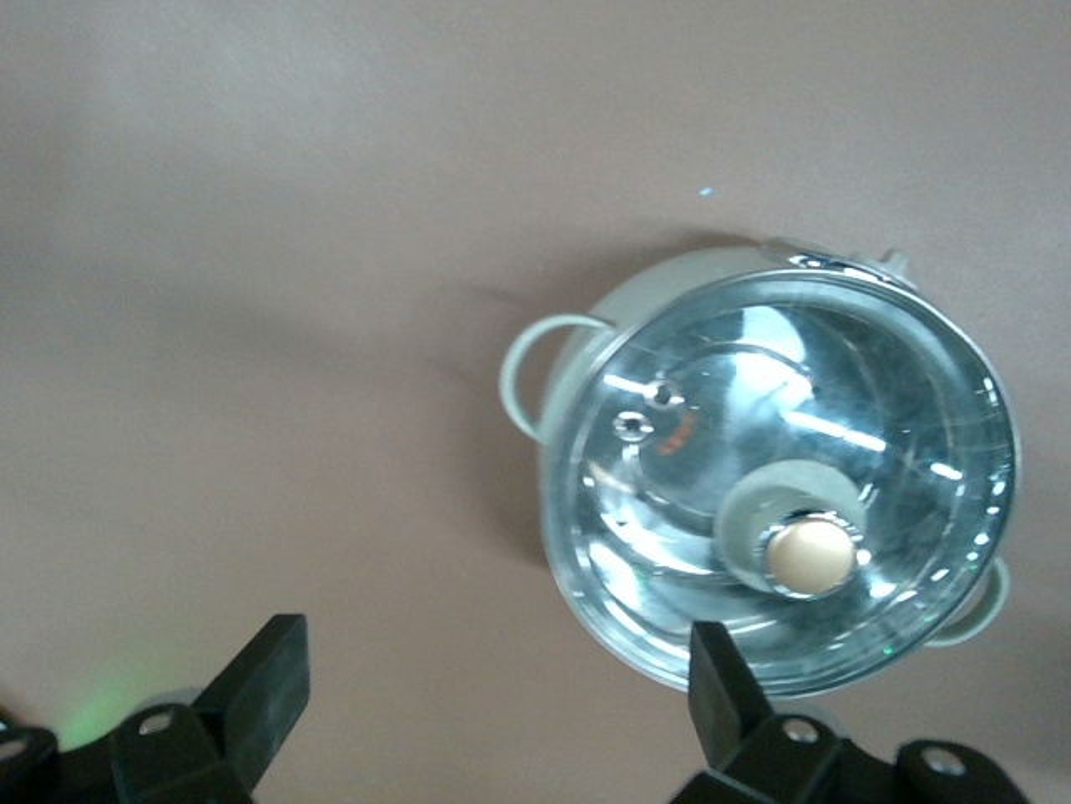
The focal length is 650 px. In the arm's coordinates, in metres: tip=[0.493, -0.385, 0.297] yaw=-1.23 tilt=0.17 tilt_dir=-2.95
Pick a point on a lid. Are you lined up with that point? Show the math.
Lid: at (778, 464)
Where the gripper would land: (536, 389)
Error right in the picture ~ 0.117 m
Error up in the picture ~ 0.000 m
Picture right, in the arm's axes = (cos(yaw), sin(yaw)) = (cos(-1.23), sin(-1.23)) = (0.334, -0.942)
Picture up, in the arm's axes = (-sin(yaw), cos(yaw)) = (0.942, 0.334)
Move = error right * picture right + error up * picture up = 0.117 * (0.334, -0.942) + 0.000 * (0.942, 0.334) = (0.039, -0.110) m
New position = tip + move = (0.493, -0.385) + (0.039, -0.110) = (0.532, -0.495) m
Distance to move = sqrt(0.039**2 + (-0.110)**2) = 0.117 m
Lined up (within 0.02 m)? 0.117 >= 0.02, so no
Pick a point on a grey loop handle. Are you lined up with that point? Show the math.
Grey loop handle: at (983, 612)
Where the gripper would land: (536, 389)
Error right in the picture ~ 0.257 m
Error up in the picture ~ -0.107 m
Picture right, in the arm's axes = (cos(yaw), sin(yaw)) = (cos(-1.23), sin(-1.23)) = (0.334, -0.942)
Picture up, in the arm's axes = (-sin(yaw), cos(yaw)) = (0.942, 0.334)
Move = error right * picture right + error up * picture up = 0.257 * (0.334, -0.942) + (-0.107) * (0.942, 0.334) = (-0.015, -0.278) m
New position = tip + move = (0.493, -0.385) + (-0.015, -0.278) = (0.478, -0.663) m
Distance to move = sqrt((-0.015)**2 + (-0.278)**2) = 0.278 m
Lined up (within 0.02 m)? 0.278 >= 0.02, so no
